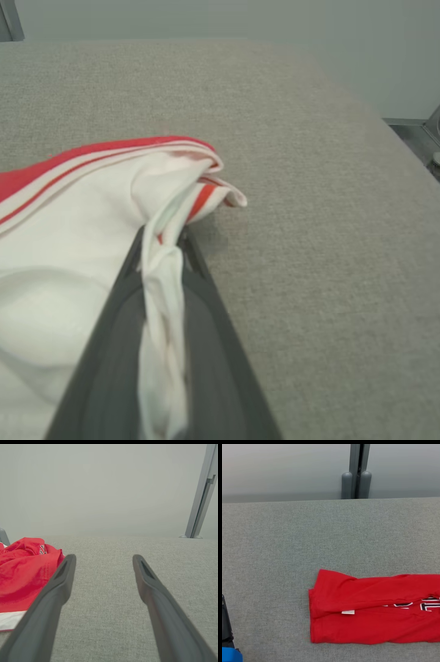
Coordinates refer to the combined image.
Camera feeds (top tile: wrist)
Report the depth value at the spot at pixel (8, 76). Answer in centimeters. approx. 21.2 cm
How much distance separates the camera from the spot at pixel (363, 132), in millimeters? approx. 246 mm
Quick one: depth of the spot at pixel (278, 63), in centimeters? approx. 30.3 cm
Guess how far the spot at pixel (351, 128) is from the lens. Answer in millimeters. approx. 246 mm
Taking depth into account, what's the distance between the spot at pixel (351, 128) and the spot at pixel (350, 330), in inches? approx. 6.4 in
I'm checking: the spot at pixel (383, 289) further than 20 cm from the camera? no
